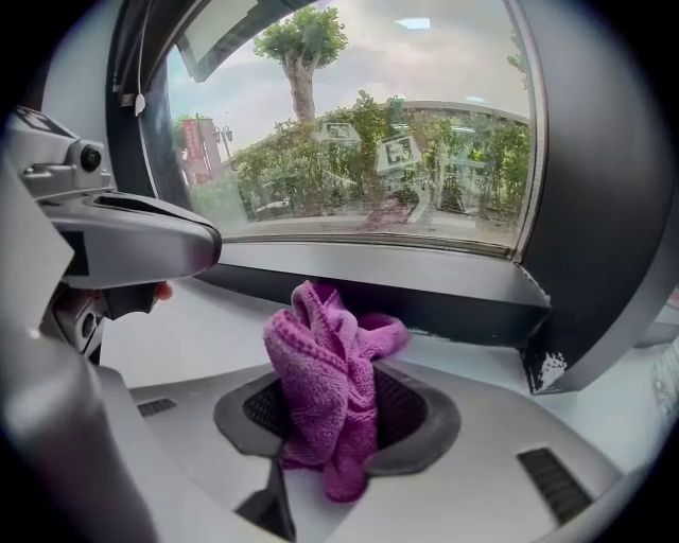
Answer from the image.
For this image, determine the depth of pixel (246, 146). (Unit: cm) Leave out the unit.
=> 18.5
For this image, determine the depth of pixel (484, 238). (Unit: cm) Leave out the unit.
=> 13.5
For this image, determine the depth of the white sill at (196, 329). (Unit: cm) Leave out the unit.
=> 16.8
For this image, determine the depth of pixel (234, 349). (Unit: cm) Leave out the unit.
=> 14.1
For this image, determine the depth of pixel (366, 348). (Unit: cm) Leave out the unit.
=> 9.4
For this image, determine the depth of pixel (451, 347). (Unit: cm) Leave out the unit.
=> 11.2
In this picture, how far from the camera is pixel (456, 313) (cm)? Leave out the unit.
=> 10.2
